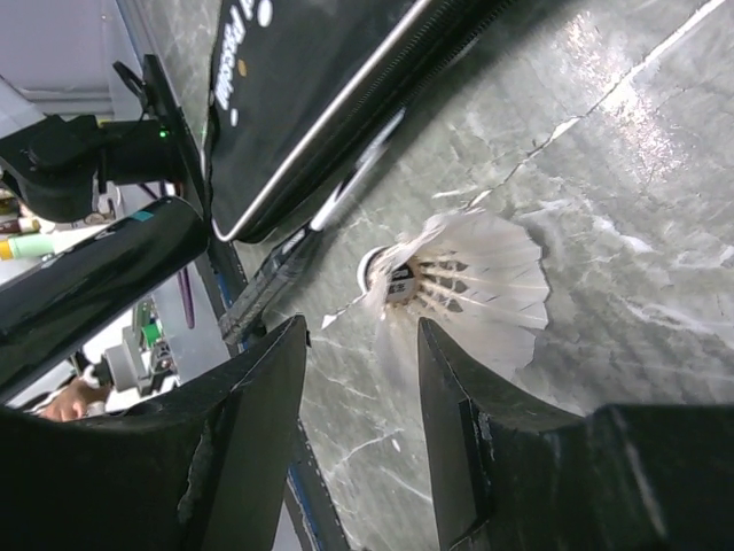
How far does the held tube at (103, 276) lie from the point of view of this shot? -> 0.359 meters.
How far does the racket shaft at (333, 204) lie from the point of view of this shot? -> 0.231 meters.
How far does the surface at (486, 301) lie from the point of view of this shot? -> 0.175 meters.
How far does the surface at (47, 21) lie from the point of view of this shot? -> 0.592 meters.
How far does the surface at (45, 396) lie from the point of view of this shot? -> 1.004 meters.
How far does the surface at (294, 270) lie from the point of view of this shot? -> 0.285 meters.
